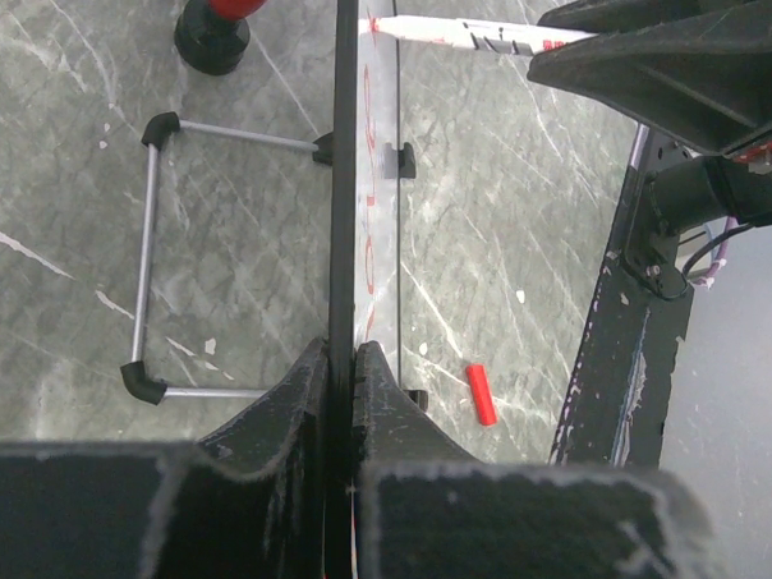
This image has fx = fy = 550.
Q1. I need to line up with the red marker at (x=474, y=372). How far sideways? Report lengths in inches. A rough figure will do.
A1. 3 inches right

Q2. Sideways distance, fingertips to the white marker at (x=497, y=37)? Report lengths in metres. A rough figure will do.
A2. 0.05 metres right

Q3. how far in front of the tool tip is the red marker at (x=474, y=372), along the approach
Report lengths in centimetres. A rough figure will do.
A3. around 11 centimetres

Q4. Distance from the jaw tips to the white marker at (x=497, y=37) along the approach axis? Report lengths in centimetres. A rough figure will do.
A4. around 11 centimetres

